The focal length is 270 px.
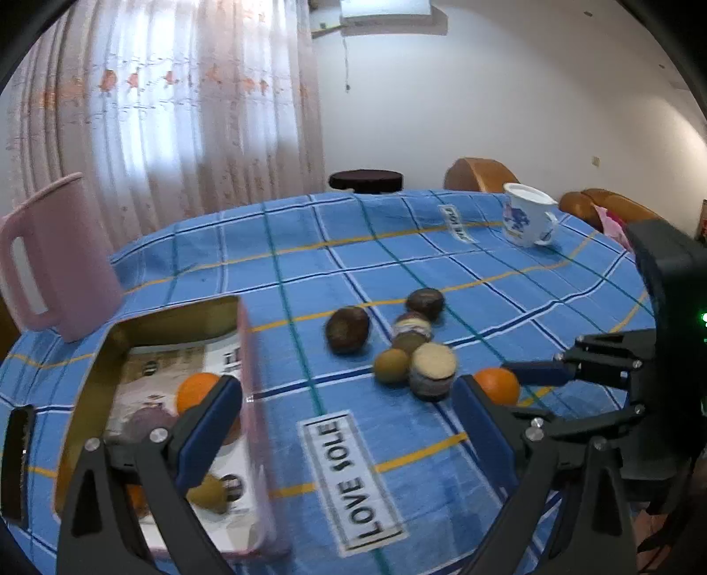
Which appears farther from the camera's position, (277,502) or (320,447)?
(320,447)

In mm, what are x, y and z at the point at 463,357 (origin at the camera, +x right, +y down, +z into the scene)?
(100, 47, 211)

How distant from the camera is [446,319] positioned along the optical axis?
25.3cm

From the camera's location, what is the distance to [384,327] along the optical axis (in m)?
0.25

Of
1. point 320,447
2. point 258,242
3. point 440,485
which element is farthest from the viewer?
point 258,242

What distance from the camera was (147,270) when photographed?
1.153 ft

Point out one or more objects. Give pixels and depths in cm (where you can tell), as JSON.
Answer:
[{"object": "black phone", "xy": [18, 460]}, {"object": "white mug", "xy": [526, 219], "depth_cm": 37.3}]

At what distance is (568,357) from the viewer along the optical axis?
0.13 metres

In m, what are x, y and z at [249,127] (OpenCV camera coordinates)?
(-0.586, -1.068, 1.326)

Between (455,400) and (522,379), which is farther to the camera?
(522,379)

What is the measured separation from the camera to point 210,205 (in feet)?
4.05

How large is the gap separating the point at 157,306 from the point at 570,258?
25.69 inches

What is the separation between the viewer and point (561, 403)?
155 millimetres

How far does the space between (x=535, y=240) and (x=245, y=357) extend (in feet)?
1.61

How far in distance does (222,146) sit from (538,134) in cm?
269.2

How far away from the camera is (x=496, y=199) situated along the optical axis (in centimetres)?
47.7

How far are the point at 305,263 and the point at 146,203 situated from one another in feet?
3.21

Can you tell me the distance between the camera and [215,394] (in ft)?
0.30
